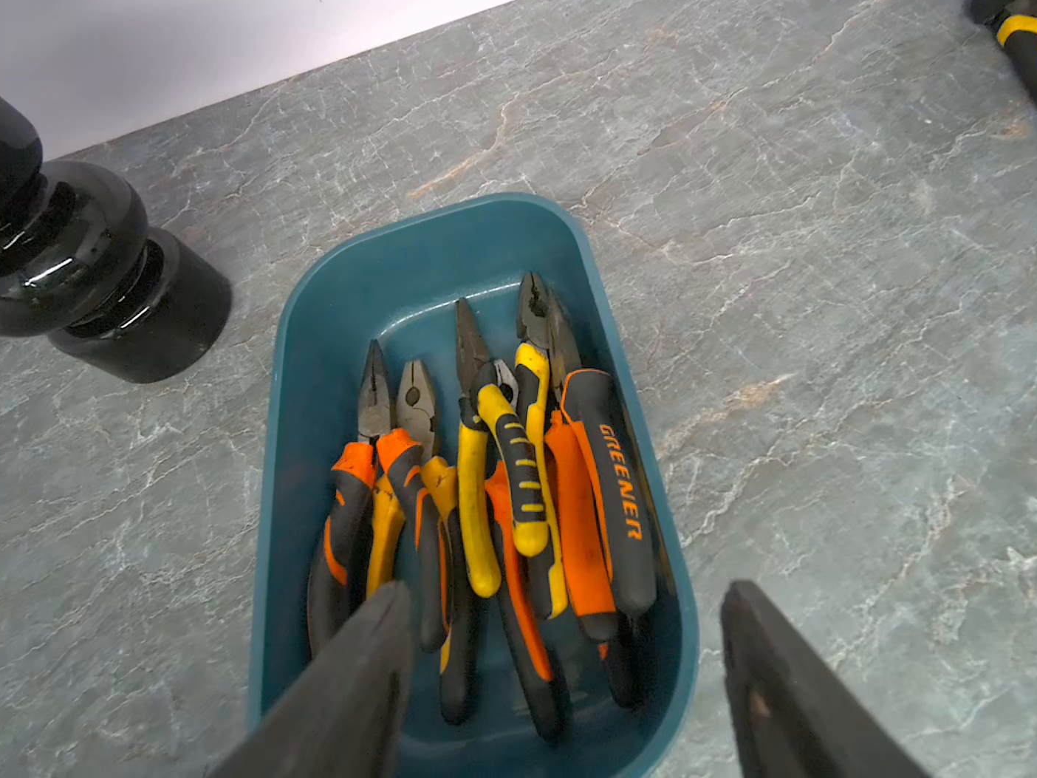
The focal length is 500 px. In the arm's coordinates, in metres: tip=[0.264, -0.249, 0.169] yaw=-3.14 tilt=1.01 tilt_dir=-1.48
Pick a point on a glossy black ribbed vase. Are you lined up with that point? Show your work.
Glossy black ribbed vase: pixel (39, 240)
Spot straight below the gripper: (596, 625)
Gap right in the picture ~ -0.277 m
Gap up in the picture ~ 0.163 m
Picture right, in the arm's axes = (cos(yaw), sin(yaw)) = (cos(-3.14), sin(-3.14)) = (-1.000, -0.002)
Picture up, in the arm's axes = (-sin(yaw), cos(yaw)) = (0.002, -1.000)
Move = gap right * picture right + gap up * picture up = -0.277 * (-1.000, -0.002) + 0.163 * (0.002, -1.000) = (0.277, -0.162) m
New position = tip + move = (0.264, -0.249) + (0.277, -0.162) = (0.541, -0.411) m
Distance to move = sqrt(0.277**2 + (-0.162)**2) = 0.321 m
Lined up (within 0.02 m)? 0.321 >= 0.02, so no
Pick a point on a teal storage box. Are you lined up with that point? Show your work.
Teal storage box: pixel (383, 287)
Spot straight below the gripper: (596, 625)
Gap right in the picture ~ -0.120 m
Gap up in the picture ~ 0.166 m
Picture right, in the arm's axes = (cos(yaw), sin(yaw)) = (cos(-3.14), sin(-3.14)) = (-1.000, -0.002)
Picture up, in the arm's axes = (-sin(yaw), cos(yaw)) = (0.002, -1.000)
Move = gap right * picture right + gap up * picture up = -0.120 * (-1.000, -0.002) + 0.166 * (0.002, -1.000) = (0.120, -0.166) m
New position = tip + move = (0.264, -0.249) + (0.120, -0.166) = (0.384, -0.415) m
Distance to move = sqrt(0.120**2 + (-0.166)**2) = 0.205 m
Lined up (within 0.02 m)? 0.205 >= 0.02, so no
